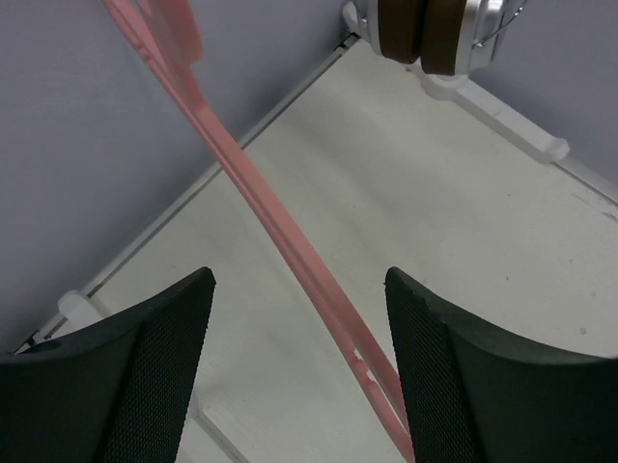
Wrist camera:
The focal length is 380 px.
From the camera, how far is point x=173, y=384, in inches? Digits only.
4.3
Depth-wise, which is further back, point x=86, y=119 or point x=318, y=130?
point x=318, y=130
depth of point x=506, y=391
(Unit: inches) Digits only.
2.5
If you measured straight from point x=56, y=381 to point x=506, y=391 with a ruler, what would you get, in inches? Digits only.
3.0
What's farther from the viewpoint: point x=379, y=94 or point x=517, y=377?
point x=379, y=94
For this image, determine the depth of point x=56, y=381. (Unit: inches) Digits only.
2.5
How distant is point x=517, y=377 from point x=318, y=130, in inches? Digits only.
19.8
